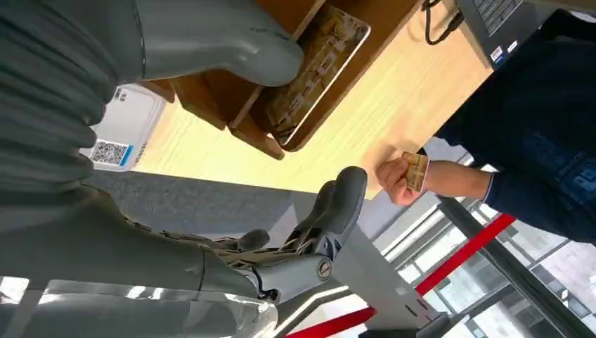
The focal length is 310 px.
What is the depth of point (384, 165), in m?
0.527
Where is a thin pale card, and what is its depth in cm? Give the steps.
Location: (412, 179)
Opposite edges: (409, 187), (416, 154)
Size in the image = sqrt((416 - 409)^2 + (187 - 154)^2) = 34 px
Physical size ≈ 5.7 cm
Distance from the camera = focal length * physical size / size in the image = 310 * 5.7 / 34 = 52.0 cm
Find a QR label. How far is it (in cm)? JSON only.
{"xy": [108, 154], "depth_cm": 22.5}
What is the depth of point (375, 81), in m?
0.367
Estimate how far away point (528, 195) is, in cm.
60.0
